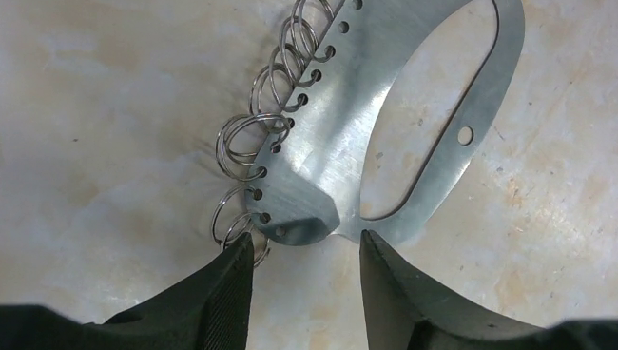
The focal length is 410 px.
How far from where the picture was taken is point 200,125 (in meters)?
0.14

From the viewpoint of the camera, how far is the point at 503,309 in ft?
0.66

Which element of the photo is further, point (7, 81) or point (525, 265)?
point (525, 265)

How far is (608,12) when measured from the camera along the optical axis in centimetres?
18.7

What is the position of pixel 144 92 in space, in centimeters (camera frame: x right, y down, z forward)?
(-5.5, -2.8, 13.8)

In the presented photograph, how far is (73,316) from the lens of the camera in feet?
0.47

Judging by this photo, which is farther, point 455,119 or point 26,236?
point 455,119

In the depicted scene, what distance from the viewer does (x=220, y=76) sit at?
14.4 centimetres

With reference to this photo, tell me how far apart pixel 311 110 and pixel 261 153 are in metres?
0.03

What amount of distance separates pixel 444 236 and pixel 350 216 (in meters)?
0.05

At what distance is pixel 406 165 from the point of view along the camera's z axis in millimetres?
171

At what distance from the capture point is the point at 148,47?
5.37 inches

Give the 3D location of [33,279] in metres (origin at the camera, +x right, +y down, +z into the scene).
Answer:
(-0.094, 0.036, 0.138)

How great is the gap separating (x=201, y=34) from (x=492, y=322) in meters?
0.12

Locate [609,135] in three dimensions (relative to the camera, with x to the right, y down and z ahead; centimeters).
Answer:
(14.8, -1.9, 20.0)

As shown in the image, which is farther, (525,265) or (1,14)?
(525,265)

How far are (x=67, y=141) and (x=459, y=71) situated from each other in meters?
0.15

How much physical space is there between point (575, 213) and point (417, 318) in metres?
0.17

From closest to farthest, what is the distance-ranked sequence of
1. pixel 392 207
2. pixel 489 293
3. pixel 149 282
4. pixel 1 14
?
pixel 1 14 < pixel 149 282 < pixel 392 207 < pixel 489 293

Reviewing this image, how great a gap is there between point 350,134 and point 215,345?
0.10m

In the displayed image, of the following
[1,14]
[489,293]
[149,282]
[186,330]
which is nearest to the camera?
[186,330]

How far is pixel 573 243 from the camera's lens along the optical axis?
0.21 m

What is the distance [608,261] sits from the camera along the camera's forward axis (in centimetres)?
21.6
